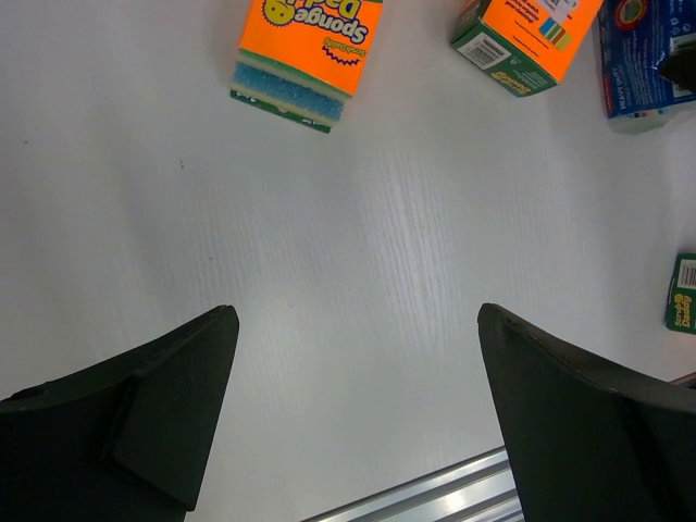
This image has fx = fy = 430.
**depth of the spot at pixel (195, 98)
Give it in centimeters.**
Close to 27 cm.

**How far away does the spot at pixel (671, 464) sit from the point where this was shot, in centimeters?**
Roughly 6 cm.

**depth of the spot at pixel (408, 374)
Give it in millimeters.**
Its depth is about 329 mm.

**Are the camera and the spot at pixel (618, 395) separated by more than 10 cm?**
no

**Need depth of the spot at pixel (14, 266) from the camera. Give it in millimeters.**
Approximately 253 mm.

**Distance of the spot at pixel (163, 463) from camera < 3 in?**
no

